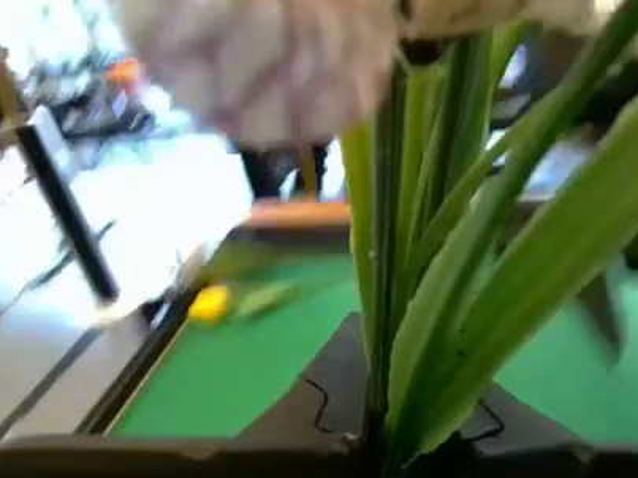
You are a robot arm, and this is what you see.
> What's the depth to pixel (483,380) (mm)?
About 69 mm from the camera.
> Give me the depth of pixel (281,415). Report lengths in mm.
The depth is 64 mm.
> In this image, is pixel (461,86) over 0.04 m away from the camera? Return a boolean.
true
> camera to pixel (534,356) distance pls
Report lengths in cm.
53.6 cm or so.
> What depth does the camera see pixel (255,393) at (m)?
It's 0.568 m away.
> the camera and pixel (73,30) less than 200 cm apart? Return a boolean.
false
